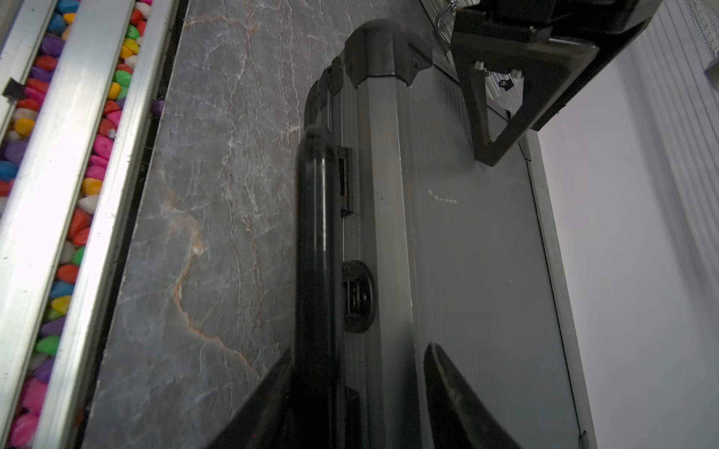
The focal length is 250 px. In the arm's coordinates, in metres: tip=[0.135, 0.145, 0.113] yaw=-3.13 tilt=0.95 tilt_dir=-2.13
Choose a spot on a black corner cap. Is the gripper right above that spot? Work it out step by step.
Black corner cap: at (385, 50)
Spot straight below the gripper: (362, 362)
Error right in the image ≈ -0.001 m
Error up in the image ≈ 0.124 m
Image right, in the arm's axes = (cos(yaw), sin(yaw)) = (cos(-3.13), sin(-3.13)) = (-1.000, -0.012)
Image up, in the arm's axes = (-sin(yaw), cos(yaw)) = (0.012, -1.000)
Move = error right · image right + error up · image up = -0.001 · (-1.000, -0.012) + 0.124 · (0.012, -1.000) = (0.002, -0.124) m
New position = tip + move = (0.135, 0.145) + (0.002, -0.124) = (0.137, 0.021) m
Length of the move = √(0.002² + (-0.124)²) = 0.124 m
Lined up (within 0.02 m)? 0.124 ≥ 0.02, so no
